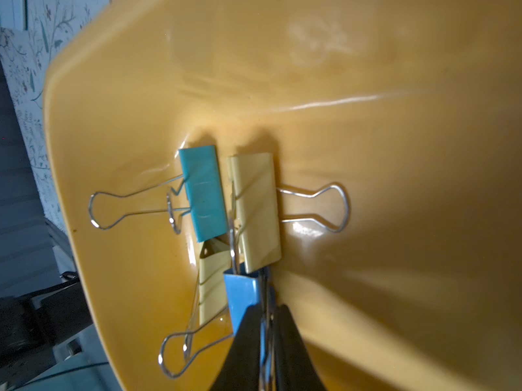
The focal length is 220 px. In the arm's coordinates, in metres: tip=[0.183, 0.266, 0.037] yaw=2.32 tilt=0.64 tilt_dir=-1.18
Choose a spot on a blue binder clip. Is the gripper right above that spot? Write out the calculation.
Blue binder clip: at (241, 291)
Where the gripper would land: (297, 285)
Error right in the picture ≈ -0.018 m
Error up in the picture ≈ 0.004 m
Picture right, in the arm's axes = (cos(yaw), sin(yaw)) = (cos(2.32), sin(2.32)) = (-0.681, 0.732)
Picture up, in the arm's axes = (-sin(yaw), cos(yaw)) = (-0.732, -0.681)
Move = error right * picture right + error up * picture up = -0.018 * (-0.681, 0.732) + 0.004 * (-0.732, -0.681) = (0.009, -0.016) m
New position = tip + move = (0.183, 0.266) + (0.009, -0.016) = (0.192, 0.250) m
Length of the move = sqrt(0.009^2 + (-0.016)^2) = 0.018 m
Lined up (within 0.02 m)? 0.018 < 0.02, so yes
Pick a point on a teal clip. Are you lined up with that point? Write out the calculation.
Teal clip: at (203, 192)
Where the gripper would land: (297, 285)
Error right in the picture ≈ -0.052 m
Error up in the picture ≈ 0.042 m
Picture right, in the arm's axes = (cos(yaw), sin(yaw)) = (cos(2.32), sin(2.32)) = (-0.681, 0.732)
Picture up, in the arm's axes = (-sin(yaw), cos(yaw)) = (-0.732, -0.681)
Move = error right * picture right + error up * picture up = -0.052 * (-0.681, 0.732) + 0.042 * (-0.732, -0.681) = (0.005, -0.067) m
New position = tip + move = (0.183, 0.266) + (0.005, -0.067) = (0.188, 0.199) m
Length of the move = sqrt(0.005^2 + (-0.067)^2) = 0.067 m
Lined up (within 0.02 m)? 0.067 >= 0.02, so no
